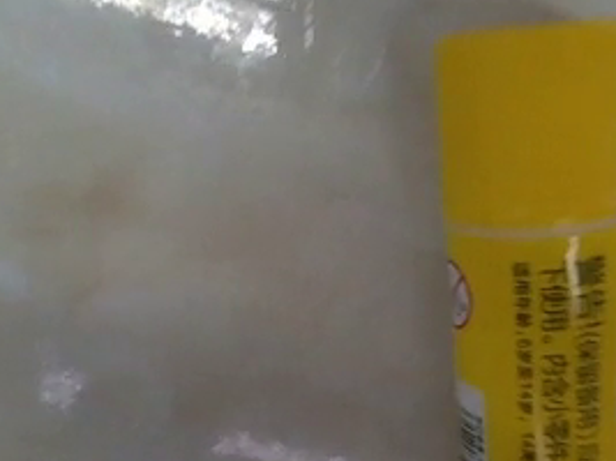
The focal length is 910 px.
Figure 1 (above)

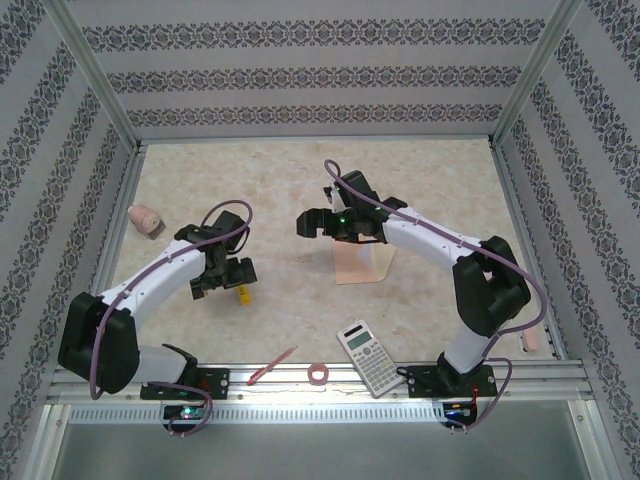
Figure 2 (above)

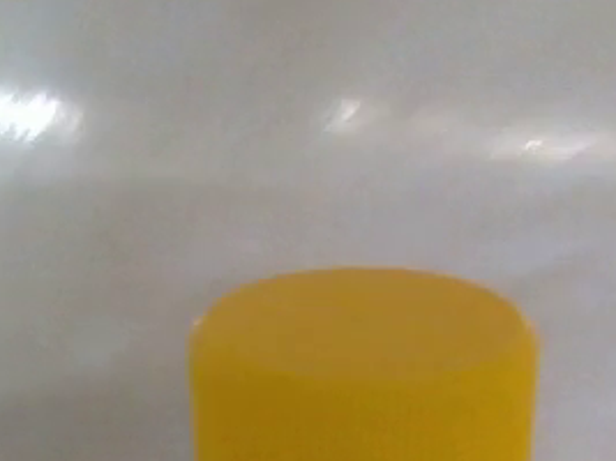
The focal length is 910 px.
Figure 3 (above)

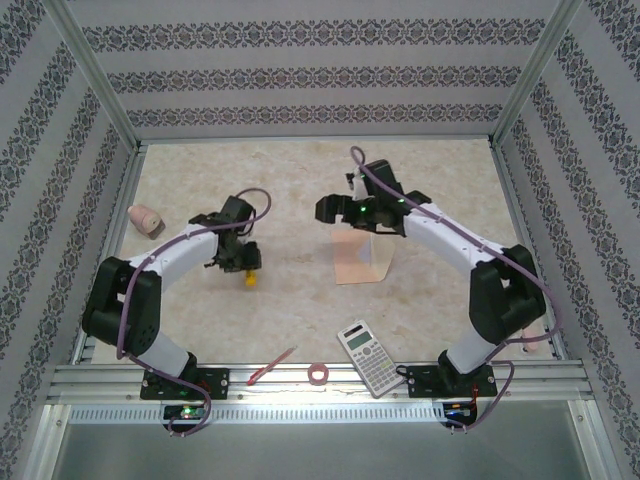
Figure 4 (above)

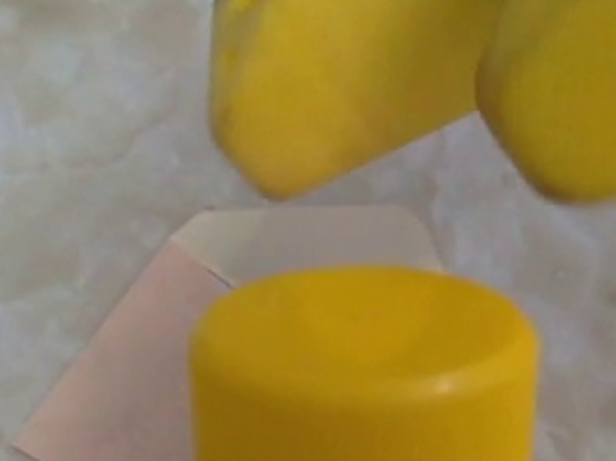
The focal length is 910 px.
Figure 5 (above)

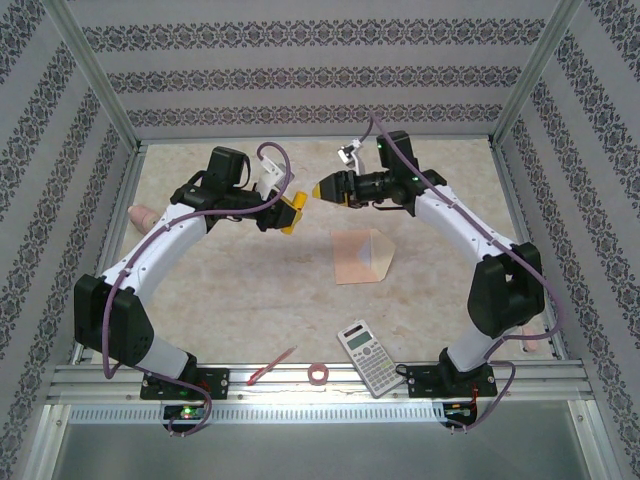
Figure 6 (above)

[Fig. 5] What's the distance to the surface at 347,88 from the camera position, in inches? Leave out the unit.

5.4

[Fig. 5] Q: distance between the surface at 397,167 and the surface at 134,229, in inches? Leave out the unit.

5.6

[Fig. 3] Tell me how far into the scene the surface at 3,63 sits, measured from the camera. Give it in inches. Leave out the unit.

4.3

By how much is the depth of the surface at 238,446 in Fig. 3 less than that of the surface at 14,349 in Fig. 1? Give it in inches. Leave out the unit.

3.6

